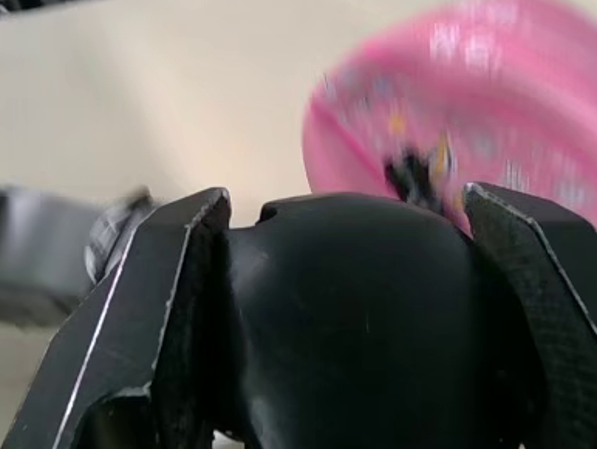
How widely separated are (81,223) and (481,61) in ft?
0.62

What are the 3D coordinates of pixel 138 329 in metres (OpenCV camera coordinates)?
(-0.016, 0.011, 0.063)

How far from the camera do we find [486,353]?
0.237 ft

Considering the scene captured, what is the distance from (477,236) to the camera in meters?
0.09

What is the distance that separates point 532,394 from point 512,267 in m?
0.02

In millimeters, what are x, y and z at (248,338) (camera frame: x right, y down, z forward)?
(-6, 13, 72)

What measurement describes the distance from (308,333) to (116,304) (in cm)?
2.2

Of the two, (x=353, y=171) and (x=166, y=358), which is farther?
(x=353, y=171)

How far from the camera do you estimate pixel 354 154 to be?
304 millimetres

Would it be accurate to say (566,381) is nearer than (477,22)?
Yes

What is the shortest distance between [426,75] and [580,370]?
0.23m

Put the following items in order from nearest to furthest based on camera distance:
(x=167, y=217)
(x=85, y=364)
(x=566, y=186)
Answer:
(x=85, y=364)
(x=167, y=217)
(x=566, y=186)

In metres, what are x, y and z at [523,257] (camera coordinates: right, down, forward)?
(0.028, 0.004, 0.077)

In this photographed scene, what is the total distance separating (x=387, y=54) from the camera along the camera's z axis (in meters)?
0.28

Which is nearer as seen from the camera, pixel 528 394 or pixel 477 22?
pixel 528 394

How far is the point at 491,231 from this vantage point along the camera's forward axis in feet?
0.29

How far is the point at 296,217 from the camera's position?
0.09 metres

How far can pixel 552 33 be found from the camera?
0.833ft

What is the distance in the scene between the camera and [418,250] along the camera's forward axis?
0.266 ft

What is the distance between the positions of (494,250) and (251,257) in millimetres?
34

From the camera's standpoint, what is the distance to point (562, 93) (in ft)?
0.80

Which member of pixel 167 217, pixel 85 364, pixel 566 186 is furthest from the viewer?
pixel 566 186
